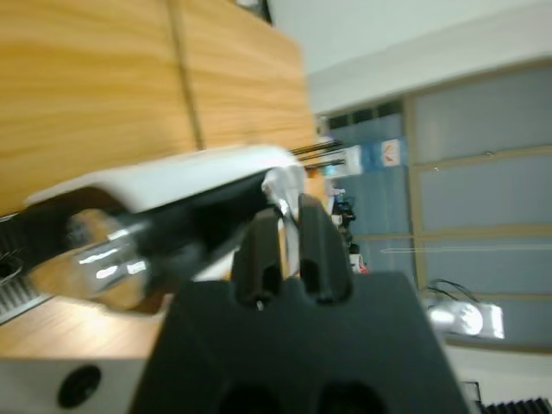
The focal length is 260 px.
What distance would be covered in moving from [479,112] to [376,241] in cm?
141.3

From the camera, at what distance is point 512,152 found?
2.020 m

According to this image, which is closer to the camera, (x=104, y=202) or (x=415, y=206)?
(x=104, y=202)

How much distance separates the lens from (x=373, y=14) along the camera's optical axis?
170.6 centimetres

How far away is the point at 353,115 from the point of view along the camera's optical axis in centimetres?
231.7

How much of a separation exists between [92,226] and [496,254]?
3.073m

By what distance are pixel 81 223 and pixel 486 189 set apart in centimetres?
279.2

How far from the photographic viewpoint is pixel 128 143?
0.339m

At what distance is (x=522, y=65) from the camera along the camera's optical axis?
69.84 inches

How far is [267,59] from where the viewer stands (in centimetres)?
67.2

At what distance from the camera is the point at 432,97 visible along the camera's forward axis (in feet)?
6.775

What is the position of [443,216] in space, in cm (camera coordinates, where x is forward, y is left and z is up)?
(240.2, -152.2, 7.3)

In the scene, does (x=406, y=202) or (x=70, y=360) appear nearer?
(x=70, y=360)

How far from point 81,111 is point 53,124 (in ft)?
0.119

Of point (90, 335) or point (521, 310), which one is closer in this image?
point (90, 335)

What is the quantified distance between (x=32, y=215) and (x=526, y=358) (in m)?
3.779

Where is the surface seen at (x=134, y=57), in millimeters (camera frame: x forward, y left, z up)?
(348, 202, 228)

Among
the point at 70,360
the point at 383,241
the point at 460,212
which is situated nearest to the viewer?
the point at 70,360

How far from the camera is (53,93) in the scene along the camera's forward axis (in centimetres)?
26.8

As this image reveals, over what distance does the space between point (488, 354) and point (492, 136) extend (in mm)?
2218

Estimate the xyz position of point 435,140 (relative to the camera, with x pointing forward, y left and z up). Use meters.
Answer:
(2.185, -1.312, 0.715)

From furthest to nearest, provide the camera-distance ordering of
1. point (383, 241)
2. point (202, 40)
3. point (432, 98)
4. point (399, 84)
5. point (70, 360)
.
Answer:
1. point (383, 241)
2. point (432, 98)
3. point (399, 84)
4. point (202, 40)
5. point (70, 360)

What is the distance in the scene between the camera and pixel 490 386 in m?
2.376
